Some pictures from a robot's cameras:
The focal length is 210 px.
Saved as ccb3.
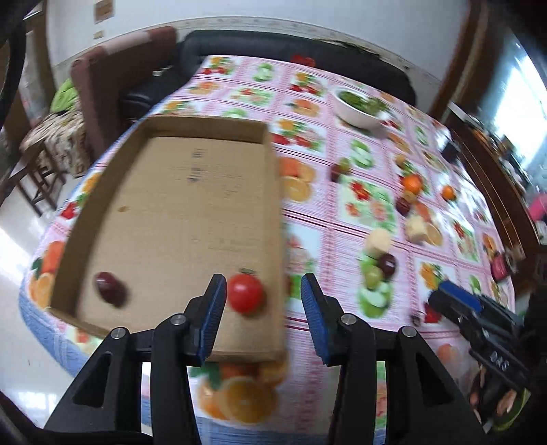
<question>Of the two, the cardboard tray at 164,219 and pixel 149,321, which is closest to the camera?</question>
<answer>Pixel 149,321.</answer>
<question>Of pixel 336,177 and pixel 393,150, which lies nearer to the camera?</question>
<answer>Pixel 336,177.</answer>
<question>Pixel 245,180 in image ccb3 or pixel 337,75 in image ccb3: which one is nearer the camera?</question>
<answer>Pixel 245,180 in image ccb3.</answer>
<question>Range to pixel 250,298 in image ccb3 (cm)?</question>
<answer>Around 15.5 cm.</answer>
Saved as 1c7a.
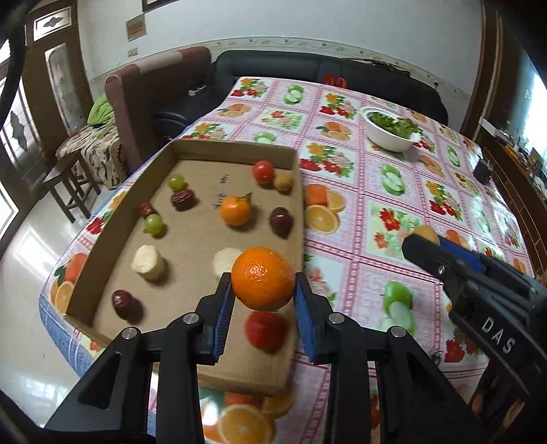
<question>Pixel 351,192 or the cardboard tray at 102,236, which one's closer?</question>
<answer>The cardboard tray at 102,236.</answer>
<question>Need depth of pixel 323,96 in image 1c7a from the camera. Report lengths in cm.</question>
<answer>Around 47.3 cm.</answer>
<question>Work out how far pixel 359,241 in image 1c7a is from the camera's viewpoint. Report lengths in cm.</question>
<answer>Around 23.6 cm.</answer>
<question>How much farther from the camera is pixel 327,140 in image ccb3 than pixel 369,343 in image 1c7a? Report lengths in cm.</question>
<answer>28.7 cm.</answer>
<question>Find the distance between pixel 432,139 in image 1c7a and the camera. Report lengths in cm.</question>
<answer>Around 41.5 cm.</answer>
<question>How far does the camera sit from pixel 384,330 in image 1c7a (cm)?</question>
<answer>Around 16.5 cm.</answer>
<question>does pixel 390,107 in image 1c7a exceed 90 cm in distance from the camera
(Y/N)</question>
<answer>N.</answer>
